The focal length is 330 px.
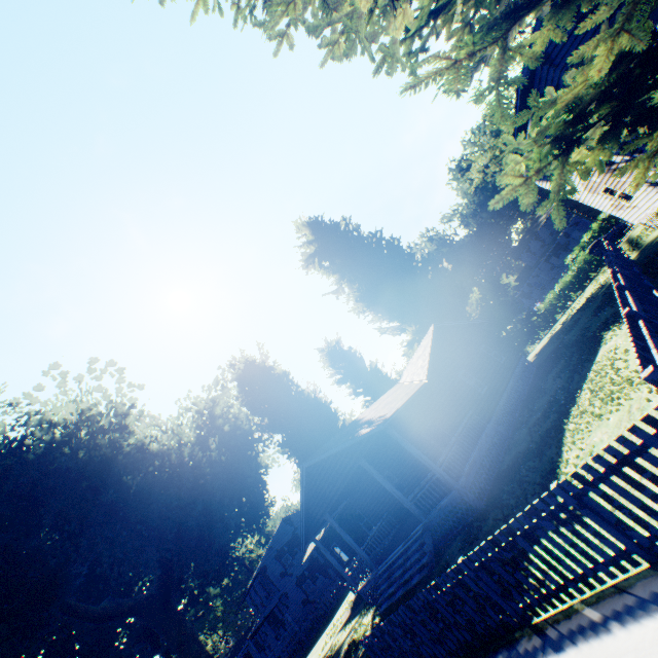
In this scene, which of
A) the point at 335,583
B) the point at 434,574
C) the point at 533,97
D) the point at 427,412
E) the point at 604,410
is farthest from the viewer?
the point at 335,583

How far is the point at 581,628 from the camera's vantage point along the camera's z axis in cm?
433

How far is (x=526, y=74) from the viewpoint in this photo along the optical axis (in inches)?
516

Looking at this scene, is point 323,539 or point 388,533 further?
point 323,539

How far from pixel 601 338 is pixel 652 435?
38.5 ft

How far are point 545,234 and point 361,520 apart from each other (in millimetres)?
58986

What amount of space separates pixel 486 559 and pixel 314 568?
134ft

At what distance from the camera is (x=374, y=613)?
1540cm

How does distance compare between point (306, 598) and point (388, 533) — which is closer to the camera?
point (388, 533)

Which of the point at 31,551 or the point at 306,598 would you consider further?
the point at 306,598

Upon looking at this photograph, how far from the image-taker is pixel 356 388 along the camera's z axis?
3581cm

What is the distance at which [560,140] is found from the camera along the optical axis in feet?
12.3

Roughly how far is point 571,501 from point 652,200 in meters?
19.6

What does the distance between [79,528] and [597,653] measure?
1001 inches

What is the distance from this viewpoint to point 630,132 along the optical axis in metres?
3.42

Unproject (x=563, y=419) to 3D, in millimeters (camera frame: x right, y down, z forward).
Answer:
(7353, 2848, 10297)

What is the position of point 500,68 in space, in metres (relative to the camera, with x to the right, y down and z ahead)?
(1.38, -2.09, 2.64)

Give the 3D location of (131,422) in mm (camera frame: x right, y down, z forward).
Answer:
(-16270, 7649, 27047)

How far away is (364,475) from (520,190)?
21.2 metres

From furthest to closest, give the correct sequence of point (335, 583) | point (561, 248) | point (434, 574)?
point (561, 248), point (335, 583), point (434, 574)

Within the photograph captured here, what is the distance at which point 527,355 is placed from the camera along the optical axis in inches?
1280

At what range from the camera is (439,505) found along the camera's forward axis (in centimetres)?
1288

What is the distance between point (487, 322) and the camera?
26828 mm
